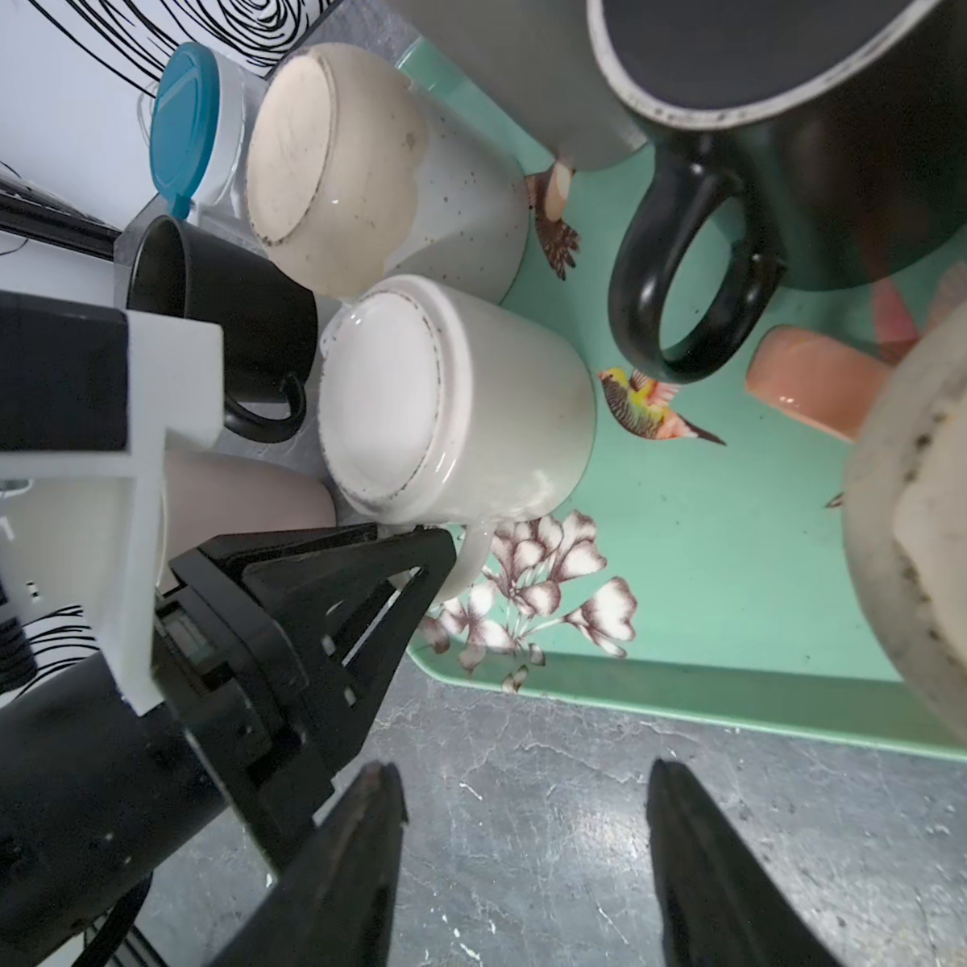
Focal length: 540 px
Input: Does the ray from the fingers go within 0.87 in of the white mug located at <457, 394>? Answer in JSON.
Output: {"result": false}
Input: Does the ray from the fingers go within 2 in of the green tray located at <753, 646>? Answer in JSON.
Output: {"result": false}
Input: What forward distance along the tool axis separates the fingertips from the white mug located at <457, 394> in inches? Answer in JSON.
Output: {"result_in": 4.1}
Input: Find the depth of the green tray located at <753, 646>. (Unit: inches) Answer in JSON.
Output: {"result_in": 7.3}
